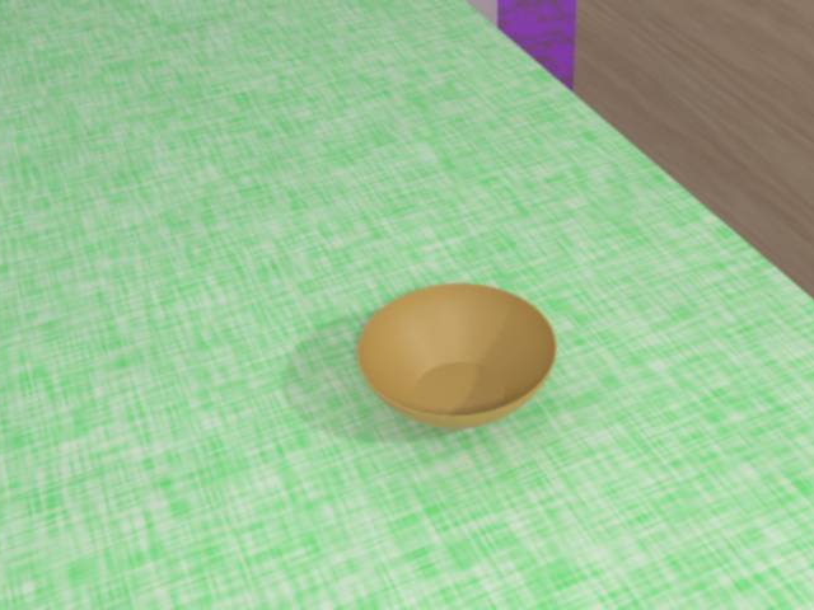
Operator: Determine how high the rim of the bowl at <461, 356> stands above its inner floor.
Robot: 36 mm.
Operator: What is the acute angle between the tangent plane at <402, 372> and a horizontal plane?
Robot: 44°.
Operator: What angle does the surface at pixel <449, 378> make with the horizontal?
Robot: 0°.
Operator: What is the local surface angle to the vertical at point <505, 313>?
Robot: 32°.
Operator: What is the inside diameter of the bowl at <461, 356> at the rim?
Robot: 105 mm.
